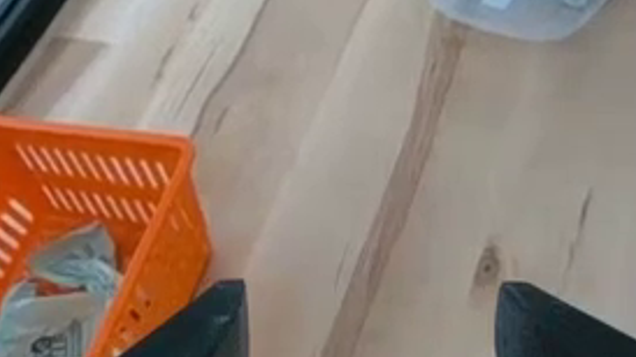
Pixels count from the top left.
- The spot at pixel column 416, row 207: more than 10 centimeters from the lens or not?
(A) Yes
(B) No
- A
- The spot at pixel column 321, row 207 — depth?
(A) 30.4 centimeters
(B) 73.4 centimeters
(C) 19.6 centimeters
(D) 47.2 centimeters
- A
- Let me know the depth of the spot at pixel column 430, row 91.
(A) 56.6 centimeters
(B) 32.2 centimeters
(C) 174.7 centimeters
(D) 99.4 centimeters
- B
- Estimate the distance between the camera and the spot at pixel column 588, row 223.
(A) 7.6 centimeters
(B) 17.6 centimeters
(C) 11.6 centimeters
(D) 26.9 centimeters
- D
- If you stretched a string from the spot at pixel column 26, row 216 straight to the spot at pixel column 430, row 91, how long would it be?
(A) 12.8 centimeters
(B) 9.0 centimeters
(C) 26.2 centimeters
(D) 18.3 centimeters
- D
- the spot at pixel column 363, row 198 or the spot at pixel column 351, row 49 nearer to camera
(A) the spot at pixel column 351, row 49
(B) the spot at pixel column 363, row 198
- B
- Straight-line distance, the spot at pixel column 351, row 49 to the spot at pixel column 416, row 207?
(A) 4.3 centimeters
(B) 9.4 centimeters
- B
